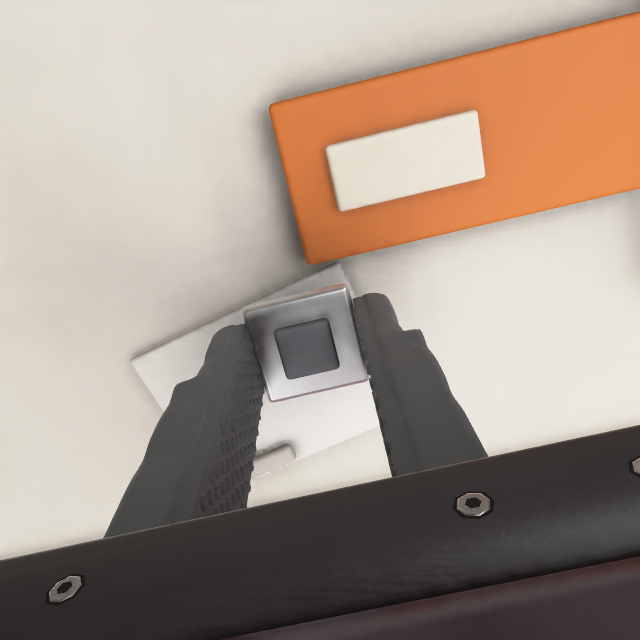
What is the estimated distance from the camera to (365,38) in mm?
184

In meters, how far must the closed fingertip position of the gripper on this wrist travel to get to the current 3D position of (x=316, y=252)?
0.033

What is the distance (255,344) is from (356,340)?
32 mm

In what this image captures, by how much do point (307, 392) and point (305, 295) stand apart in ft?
0.110

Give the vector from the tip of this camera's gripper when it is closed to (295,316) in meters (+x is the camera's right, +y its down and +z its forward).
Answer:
(-0.004, -0.009, -0.008)

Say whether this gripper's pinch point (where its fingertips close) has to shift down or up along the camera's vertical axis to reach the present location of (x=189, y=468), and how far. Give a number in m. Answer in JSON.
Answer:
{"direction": "down", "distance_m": 0.021}

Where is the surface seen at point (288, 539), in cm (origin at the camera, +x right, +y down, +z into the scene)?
(-0.4, 2.6, 6.8)

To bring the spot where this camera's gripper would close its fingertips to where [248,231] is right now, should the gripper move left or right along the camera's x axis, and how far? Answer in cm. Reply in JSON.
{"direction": "left", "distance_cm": 2.2}

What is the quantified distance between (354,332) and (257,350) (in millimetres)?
32

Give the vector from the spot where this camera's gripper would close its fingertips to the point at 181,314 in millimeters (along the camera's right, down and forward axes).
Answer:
(-48, -10, 29)

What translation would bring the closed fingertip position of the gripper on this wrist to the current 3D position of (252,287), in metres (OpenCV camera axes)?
(-0.021, -0.020, 0.026)

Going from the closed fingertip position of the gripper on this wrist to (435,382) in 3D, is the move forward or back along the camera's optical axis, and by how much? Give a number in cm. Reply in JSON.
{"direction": "back", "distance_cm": 6.9}

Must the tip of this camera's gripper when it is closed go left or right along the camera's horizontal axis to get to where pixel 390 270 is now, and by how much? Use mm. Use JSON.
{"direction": "right", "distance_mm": 31}

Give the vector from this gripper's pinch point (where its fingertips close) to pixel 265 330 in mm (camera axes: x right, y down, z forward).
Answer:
(-13, -4, -6)

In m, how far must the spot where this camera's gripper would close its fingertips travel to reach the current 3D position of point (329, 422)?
0.055

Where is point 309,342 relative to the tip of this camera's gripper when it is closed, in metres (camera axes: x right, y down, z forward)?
(0.001, -0.001, -0.008)

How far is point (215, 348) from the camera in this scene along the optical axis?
165mm

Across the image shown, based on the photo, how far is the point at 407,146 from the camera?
18.2cm

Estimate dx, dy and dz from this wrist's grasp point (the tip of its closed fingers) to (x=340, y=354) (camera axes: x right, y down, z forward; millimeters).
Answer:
(11, 4, -3)

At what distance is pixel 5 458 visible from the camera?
0.767 feet
